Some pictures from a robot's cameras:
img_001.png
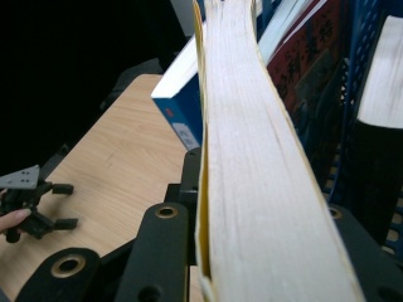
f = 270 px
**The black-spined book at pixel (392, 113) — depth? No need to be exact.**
19 centimetres

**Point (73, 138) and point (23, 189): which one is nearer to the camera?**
point (23, 189)

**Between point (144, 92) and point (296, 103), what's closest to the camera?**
point (296, 103)

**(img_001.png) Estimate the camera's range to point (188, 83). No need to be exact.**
25 centimetres

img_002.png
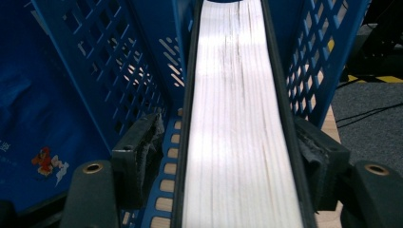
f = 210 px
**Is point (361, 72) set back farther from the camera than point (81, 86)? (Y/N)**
Y

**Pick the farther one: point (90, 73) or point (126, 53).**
point (126, 53)

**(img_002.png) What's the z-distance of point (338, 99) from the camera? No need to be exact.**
103 centimetres

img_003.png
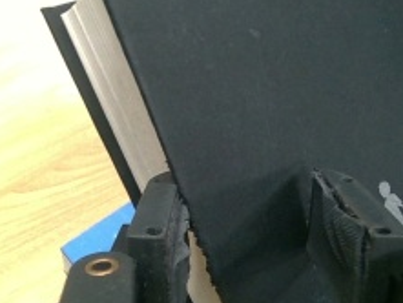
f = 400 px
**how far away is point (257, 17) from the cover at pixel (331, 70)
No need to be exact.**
3 centimetres

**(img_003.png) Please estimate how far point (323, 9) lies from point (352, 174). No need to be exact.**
5 centimetres

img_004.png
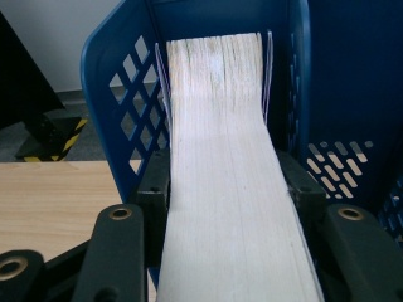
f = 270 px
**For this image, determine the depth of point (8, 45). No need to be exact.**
118 centimetres

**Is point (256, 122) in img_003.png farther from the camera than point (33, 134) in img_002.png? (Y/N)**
N

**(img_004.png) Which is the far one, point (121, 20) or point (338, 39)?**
point (338, 39)

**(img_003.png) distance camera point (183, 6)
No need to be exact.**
9 centimetres

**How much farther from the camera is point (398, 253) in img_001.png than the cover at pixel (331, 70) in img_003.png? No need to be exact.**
20 centimetres

